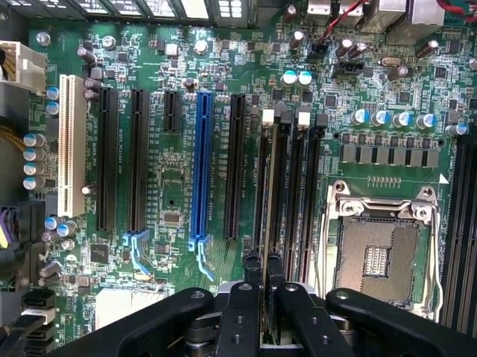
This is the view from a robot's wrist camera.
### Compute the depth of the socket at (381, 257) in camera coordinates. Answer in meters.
Around 0.19 meters

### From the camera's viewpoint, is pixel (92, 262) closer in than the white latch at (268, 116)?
Nope

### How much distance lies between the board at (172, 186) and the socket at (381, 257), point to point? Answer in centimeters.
Around 14 centimeters

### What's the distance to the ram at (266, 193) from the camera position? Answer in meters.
Around 0.19 meters

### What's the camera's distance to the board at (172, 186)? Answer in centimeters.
Around 19 centimeters

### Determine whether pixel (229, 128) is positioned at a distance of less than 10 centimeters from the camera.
Nope

